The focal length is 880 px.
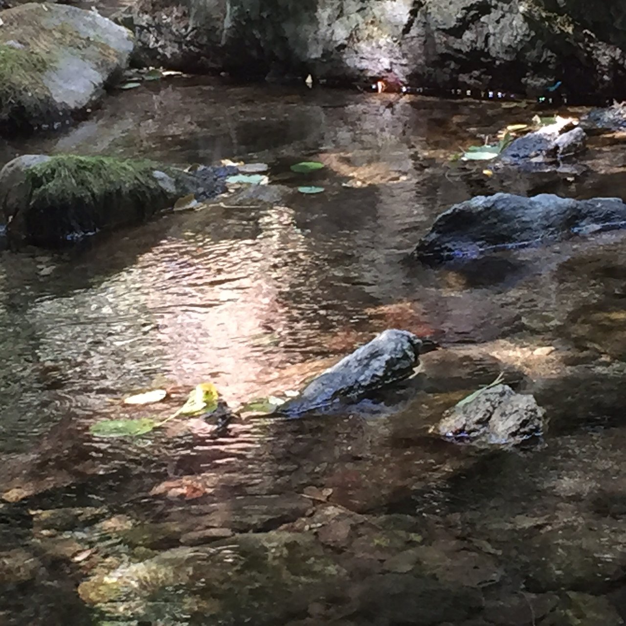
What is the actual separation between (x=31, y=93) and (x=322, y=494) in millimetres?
6772

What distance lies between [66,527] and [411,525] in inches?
36.9

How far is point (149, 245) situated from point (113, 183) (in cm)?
77

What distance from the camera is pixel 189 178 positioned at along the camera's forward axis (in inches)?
232

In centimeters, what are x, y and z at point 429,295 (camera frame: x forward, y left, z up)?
(392, -52, 8)

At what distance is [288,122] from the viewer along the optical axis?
7.65m

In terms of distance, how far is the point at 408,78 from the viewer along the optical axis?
8.58 m

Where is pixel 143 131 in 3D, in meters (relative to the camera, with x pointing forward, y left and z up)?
(7.56, 1.46, 1.57)

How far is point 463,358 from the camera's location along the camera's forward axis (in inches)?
127

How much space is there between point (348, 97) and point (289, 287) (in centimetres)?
496

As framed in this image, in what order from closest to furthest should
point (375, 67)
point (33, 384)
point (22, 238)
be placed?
point (33, 384)
point (22, 238)
point (375, 67)

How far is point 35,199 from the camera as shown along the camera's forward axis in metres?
5.28

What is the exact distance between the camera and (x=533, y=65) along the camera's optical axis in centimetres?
774

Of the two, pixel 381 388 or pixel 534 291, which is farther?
pixel 534 291

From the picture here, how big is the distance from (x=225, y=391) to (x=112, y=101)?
6746 millimetres

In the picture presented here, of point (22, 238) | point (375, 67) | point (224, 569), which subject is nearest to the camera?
point (224, 569)

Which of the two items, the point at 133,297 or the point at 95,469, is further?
the point at 133,297

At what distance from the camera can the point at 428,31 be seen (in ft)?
27.1

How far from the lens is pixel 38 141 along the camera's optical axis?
299 inches

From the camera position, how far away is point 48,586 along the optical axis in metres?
2.16

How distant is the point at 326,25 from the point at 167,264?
5261 millimetres

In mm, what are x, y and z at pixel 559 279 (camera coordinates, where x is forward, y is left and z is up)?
(3955, -1113, 149)

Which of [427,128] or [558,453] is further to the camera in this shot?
[427,128]
